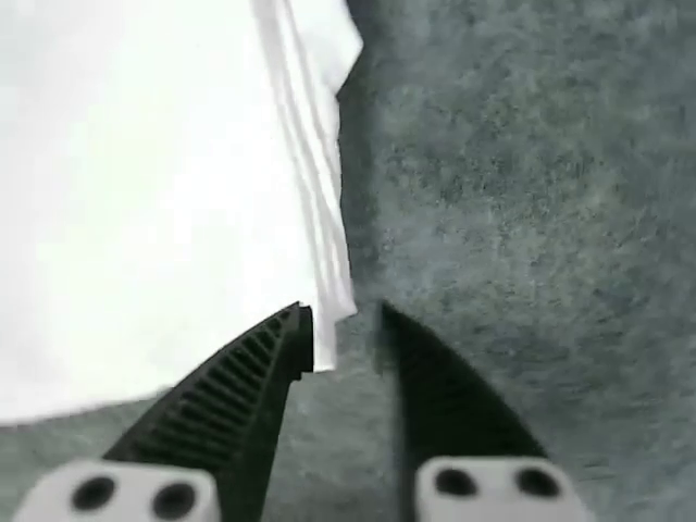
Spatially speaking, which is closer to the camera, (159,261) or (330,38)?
(330,38)

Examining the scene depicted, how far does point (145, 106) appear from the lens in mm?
147

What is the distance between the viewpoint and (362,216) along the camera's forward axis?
0.161m

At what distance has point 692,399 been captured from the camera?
0.183 metres

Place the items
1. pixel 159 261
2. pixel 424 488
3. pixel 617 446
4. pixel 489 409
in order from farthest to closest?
1. pixel 617 446
2. pixel 159 261
3. pixel 489 409
4. pixel 424 488

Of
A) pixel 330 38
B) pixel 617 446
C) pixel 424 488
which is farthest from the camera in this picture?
pixel 617 446

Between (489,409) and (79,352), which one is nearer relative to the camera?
(489,409)

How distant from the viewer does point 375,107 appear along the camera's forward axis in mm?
150

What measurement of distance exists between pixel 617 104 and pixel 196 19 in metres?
0.127

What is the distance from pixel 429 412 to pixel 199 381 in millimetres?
46

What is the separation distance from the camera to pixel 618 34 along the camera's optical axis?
145mm

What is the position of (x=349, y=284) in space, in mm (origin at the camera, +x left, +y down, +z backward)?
(-3, 10, -162)

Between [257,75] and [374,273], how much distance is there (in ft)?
0.238

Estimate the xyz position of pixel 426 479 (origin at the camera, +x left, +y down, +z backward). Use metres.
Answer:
(-0.013, 0.033, -0.073)

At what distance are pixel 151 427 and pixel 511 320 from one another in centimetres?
12.6

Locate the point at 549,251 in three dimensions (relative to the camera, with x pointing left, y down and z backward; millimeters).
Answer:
(-69, -1, -165)

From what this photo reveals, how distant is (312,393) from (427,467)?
4.33 inches

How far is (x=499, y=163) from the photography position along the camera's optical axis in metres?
0.156

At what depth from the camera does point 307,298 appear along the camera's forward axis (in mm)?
155

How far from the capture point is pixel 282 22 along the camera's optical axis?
0.135 metres

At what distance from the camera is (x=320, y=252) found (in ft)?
0.493

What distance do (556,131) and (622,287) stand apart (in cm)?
6.0

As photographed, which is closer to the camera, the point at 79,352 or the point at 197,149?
the point at 197,149
